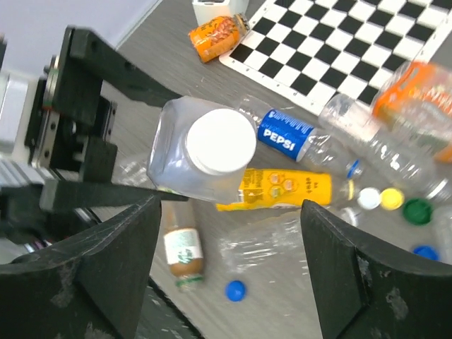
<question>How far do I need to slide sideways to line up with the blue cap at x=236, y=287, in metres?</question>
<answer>right: 0.005m</answer>
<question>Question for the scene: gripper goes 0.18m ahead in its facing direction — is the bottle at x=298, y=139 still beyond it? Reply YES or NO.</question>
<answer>YES</answer>
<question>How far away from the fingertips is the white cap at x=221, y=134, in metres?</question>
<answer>0.052m</answer>
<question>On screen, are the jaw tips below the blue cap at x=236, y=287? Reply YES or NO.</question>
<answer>NO</answer>
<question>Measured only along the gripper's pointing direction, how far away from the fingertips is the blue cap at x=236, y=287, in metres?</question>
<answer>0.072m</answer>
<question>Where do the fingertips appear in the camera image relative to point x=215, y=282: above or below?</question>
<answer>above</answer>
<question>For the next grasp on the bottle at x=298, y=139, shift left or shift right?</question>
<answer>right</answer>
